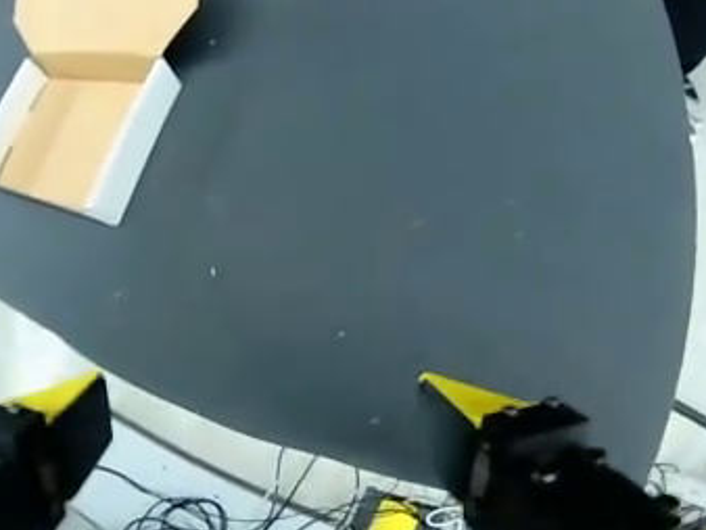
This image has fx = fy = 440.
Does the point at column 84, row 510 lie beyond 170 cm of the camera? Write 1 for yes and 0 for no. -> 0
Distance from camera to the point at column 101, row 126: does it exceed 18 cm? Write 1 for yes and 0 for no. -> 1
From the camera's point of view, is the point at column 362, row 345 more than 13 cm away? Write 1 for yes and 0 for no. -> 1
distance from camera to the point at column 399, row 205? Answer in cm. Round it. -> approximately 30 cm
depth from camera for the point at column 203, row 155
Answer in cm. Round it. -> approximately 33 cm
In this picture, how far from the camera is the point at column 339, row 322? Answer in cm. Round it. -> approximately 29 cm
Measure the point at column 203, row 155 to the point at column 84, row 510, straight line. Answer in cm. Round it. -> approximately 111 cm
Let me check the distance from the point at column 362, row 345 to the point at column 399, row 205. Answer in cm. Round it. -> approximately 10 cm
